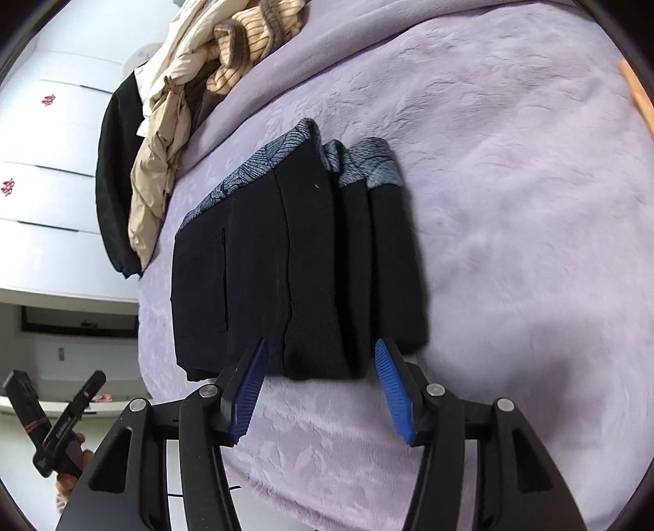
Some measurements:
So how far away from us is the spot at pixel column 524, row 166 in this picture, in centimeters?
12.0 centimeters
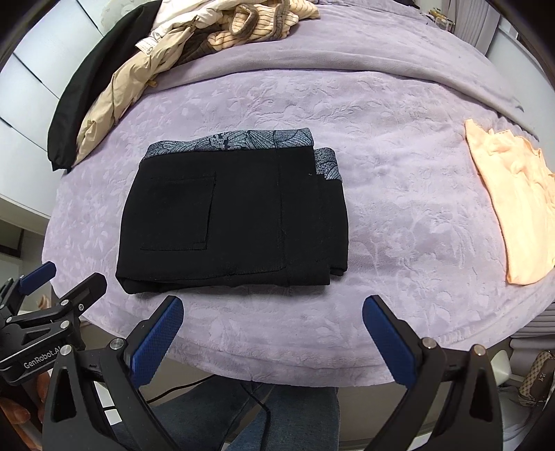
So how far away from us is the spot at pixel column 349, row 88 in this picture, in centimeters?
31.7 centimeters
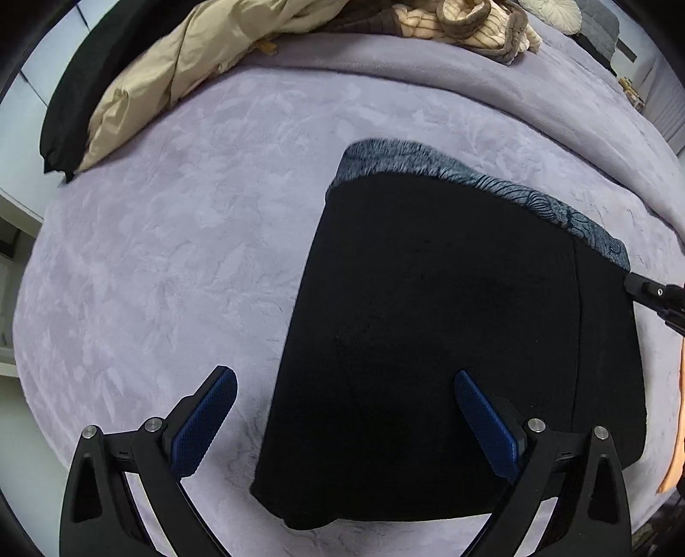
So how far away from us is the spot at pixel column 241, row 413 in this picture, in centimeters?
14.7 centimeters
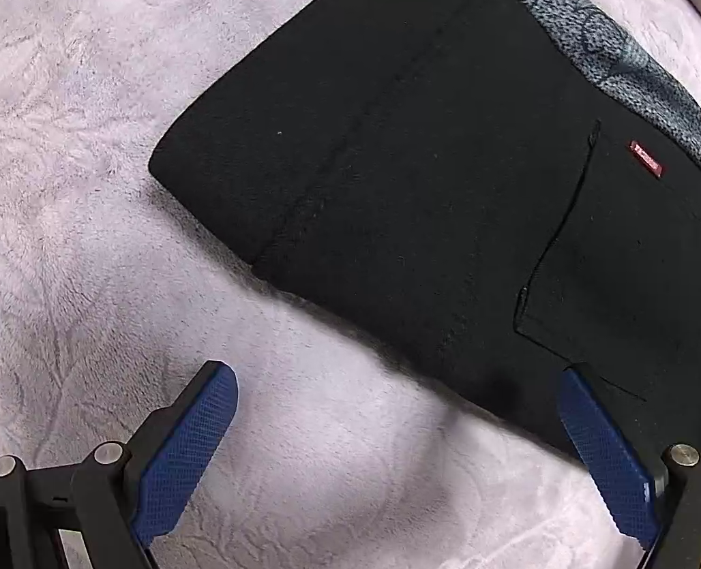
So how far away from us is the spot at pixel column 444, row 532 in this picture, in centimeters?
18.9 centimeters
